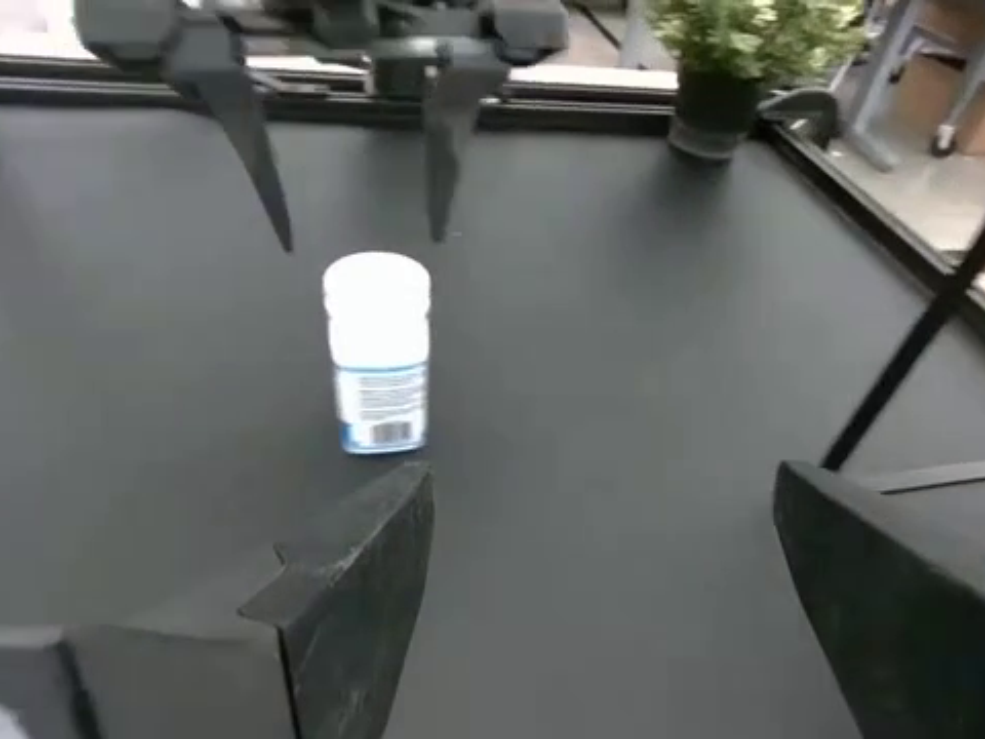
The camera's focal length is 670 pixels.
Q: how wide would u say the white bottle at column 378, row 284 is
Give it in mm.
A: To grasp the white bottle at column 378, row 284, the gripper must open about 40 mm.
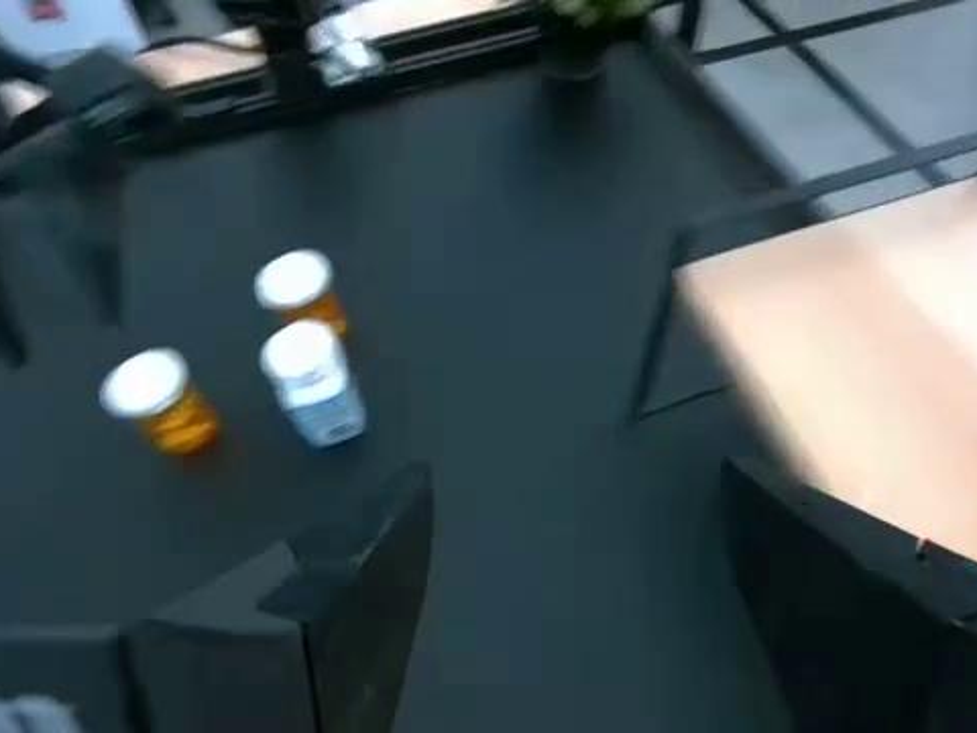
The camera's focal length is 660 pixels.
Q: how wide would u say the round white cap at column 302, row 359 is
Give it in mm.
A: To grasp the round white cap at column 302, row 359, the gripper must open about 47 mm.
